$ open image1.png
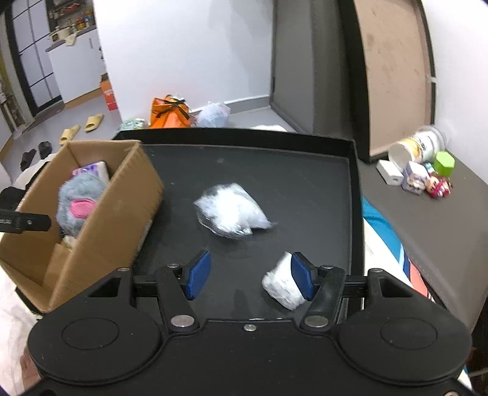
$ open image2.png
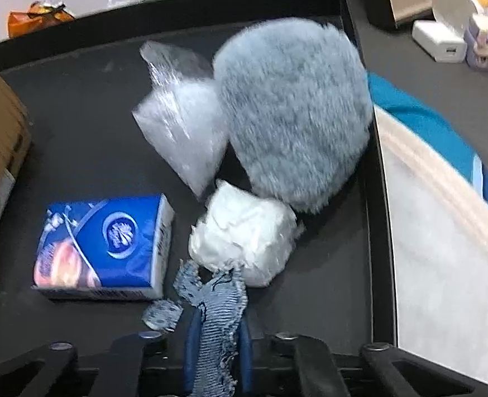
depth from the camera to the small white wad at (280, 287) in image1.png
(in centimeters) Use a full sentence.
The range from the camera to the small white wad at (280, 287) in image1.png is 18.9cm.
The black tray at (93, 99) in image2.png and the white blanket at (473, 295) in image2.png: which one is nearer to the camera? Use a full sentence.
Comparing the black tray at (93, 99) in image2.png with the white blanket at (473, 295) in image2.png, the nearer to the camera is the white blanket.
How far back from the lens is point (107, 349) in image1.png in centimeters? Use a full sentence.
The distance between the camera and point (107, 349) in image1.png comes out to 3.8cm.
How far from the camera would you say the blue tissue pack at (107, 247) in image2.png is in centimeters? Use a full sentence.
The estimated depth of the blue tissue pack at (107, 247) in image2.png from the camera is 19.5cm.
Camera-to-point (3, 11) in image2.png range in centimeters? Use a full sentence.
Point (3, 11) in image2.png is at a depth of 97.5cm.
